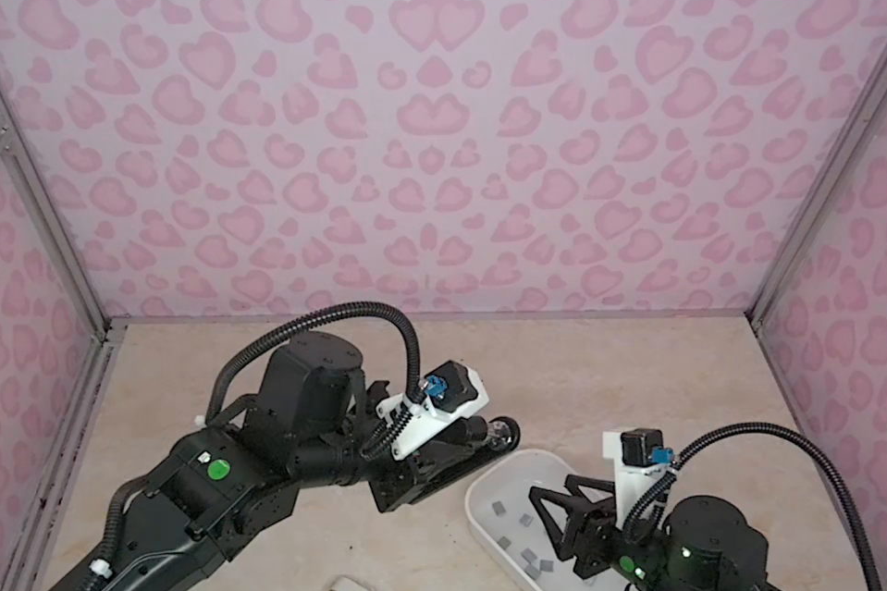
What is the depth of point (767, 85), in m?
0.948
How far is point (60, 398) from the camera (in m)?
1.170
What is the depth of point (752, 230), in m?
1.132
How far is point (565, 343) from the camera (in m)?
1.201
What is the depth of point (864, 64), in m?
0.922
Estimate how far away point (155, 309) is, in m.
1.258
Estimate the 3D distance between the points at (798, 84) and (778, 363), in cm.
48.1
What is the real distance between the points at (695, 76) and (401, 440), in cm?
71.9
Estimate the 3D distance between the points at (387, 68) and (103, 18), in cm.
36.6
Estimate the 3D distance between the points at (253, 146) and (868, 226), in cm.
90.0
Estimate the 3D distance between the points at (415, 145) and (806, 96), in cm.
54.7
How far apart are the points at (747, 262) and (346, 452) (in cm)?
93.3
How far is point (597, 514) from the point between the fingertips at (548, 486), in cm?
8.8
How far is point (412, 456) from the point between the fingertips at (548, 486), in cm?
23.1
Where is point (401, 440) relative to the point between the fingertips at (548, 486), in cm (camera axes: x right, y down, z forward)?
-15.9, -6.4, -17.3
